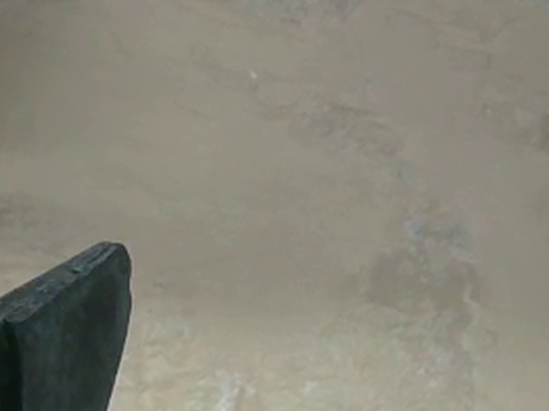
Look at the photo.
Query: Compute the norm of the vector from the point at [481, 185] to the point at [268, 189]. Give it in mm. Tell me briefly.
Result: Measured point to point, the point at [481, 185] and the point at [268, 189] are 164 mm apart.
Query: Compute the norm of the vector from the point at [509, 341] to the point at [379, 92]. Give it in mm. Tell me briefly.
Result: Measured point to point, the point at [509, 341] and the point at [379, 92] are 220 mm apart.
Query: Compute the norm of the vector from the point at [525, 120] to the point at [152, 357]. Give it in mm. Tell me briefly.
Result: Measured point to point, the point at [525, 120] and the point at [152, 357] are 348 mm apart.
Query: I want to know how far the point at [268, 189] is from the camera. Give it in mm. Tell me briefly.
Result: In camera coordinates, the point at [268, 189] has a depth of 583 mm.
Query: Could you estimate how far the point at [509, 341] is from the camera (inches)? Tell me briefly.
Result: The point at [509, 341] has a depth from the camera of 21.5 in.
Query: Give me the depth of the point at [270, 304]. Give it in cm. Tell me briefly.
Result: Along the camera's viewing axis, the point at [270, 304] is 54.3 cm out.
